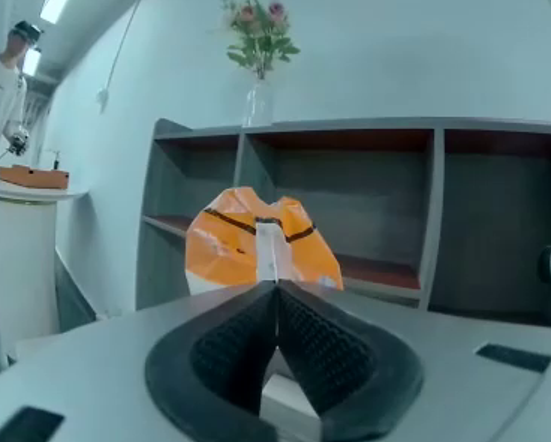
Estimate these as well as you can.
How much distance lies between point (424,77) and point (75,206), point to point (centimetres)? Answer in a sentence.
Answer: Between point (424,77) and point (75,206), the distance is 198.9 centimetres.
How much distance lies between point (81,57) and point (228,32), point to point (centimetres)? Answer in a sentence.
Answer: Between point (81,57) and point (228,32), the distance is 303.4 centimetres.
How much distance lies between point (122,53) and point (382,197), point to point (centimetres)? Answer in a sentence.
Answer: Between point (122,53) and point (382,197), the distance is 175.7 centimetres.
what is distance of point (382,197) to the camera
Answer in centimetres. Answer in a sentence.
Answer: Point (382,197) appears at a camera distance of 39.8 centimetres.
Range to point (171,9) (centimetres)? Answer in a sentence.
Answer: In this image, the depth of point (171,9) is roughly 80.1 centimetres.
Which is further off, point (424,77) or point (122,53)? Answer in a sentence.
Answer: Between point (424,77) and point (122,53), the object deeper in the scene is point (122,53).
